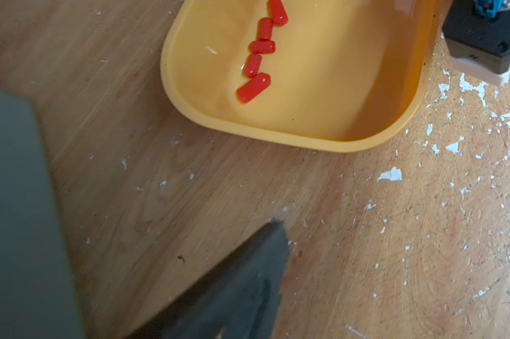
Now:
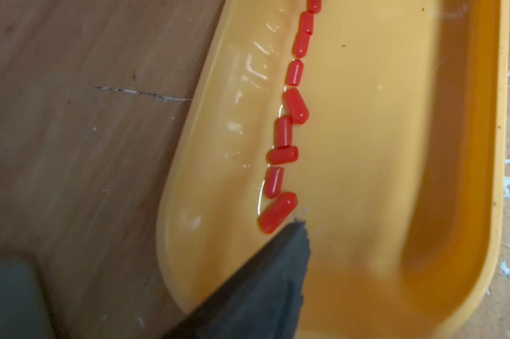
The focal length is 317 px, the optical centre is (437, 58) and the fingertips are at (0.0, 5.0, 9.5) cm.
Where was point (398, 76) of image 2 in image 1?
[365, 1]
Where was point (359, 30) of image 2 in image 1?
out of view
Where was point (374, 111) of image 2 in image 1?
[342, 24]
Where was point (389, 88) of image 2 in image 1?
[356, 8]
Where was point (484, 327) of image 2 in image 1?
[413, 189]
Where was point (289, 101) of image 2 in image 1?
[272, 8]
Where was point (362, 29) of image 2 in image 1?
out of view
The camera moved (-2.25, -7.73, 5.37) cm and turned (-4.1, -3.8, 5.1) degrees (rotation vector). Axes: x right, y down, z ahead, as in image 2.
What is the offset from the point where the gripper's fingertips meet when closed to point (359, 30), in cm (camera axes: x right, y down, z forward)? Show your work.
Match in image 1: out of view, so can't triangulate
Estimated depth: about 24.8 cm
Right of the camera = (x - centre x) * depth / focal length = (359 - 437) * 24.8 / 317 = -6.1 cm
Down from the camera = (y - centre y) * depth / focal length = (30 - 58) * 24.8 / 317 = -2.2 cm
From the fingertips = (right, down, depth) - fingertips = (-6.1, -2.2, 24.8) - (0.0, 5.0, 9.5) = (-6.1, -7.2, 15.3) cm
If I closed now, would that point be between the fingertips? no
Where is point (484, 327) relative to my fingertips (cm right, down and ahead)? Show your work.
Match in image 1: (413, 189)
Lens distortion: small
With the camera's turn undone = (413, 189) rotated by (4.1, 3.8, -5.1) degrees = (445, 164)
Disparity in y = 164 - 327 = -163 px
Pixels from centre = 164 - 58 = 106 px
Depth = (focal length * move down - pixels from centre * move ahead) / disparity = (317 * (-7.73) - 106 * 5.37) / (-163) = (-2450.41 - 569.22) / (-163) = -3019.63 / (-163) = 18.5 cm
Right of the camera: about 2.7 cm
Down from the camera: about 14.7 cm
From the fingertips = (right, down, depth) - fingertips = (2.7, 14.7, 18.5) - (0.0, 5.0, 9.5) = (2.7, 9.7, 9.0) cm
If I closed now, would that point be between the fingertips? no
